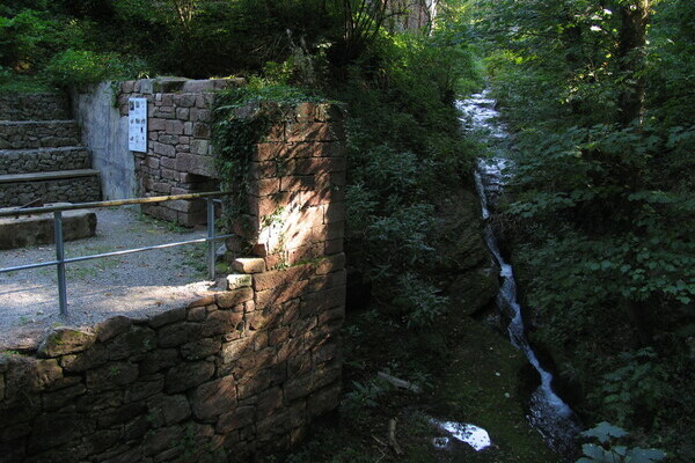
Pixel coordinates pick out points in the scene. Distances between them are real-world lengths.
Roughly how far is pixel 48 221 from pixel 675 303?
27.2ft

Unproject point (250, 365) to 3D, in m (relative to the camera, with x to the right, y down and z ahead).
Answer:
(-1.03, 1.42, 5.45)

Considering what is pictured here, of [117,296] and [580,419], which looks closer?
[117,296]

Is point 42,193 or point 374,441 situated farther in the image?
point 42,193

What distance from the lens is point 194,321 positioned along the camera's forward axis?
16.0ft

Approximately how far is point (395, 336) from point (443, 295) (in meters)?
1.40

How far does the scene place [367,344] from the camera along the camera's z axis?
7785mm

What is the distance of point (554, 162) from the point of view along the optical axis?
632cm

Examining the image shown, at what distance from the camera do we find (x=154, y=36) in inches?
464

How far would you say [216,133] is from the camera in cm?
577

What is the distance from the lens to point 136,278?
17.9ft

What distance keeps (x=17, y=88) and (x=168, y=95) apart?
4764 mm

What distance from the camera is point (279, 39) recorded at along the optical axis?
36.4 feet

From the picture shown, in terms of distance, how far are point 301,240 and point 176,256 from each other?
165 centimetres

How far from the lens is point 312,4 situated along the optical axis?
1173 cm

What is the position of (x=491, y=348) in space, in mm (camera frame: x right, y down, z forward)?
(2232, 1820, 7938)

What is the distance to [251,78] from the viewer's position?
7.92 metres

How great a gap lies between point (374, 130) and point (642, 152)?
253 inches

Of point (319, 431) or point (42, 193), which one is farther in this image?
point (42, 193)

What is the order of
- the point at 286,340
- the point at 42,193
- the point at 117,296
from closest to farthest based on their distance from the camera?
the point at 117,296 < the point at 286,340 < the point at 42,193

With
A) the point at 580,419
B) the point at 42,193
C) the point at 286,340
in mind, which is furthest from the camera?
the point at 42,193

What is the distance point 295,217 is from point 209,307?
139 cm

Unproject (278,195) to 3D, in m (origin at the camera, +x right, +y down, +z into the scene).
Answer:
(-0.74, -0.39, 5.49)
